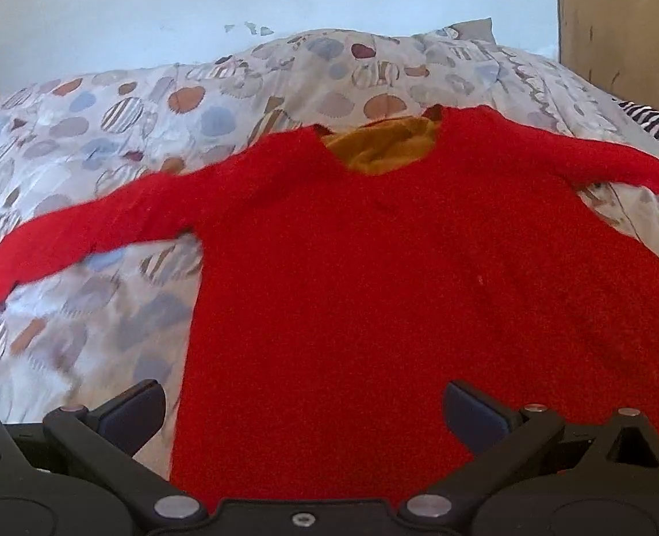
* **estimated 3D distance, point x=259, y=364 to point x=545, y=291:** 19.5 centimetres
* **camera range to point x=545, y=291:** 26.5 centimetres
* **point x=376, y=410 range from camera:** 22.3 centimetres
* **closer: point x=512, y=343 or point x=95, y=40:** point x=512, y=343
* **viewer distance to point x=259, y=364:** 26.0 centimetres
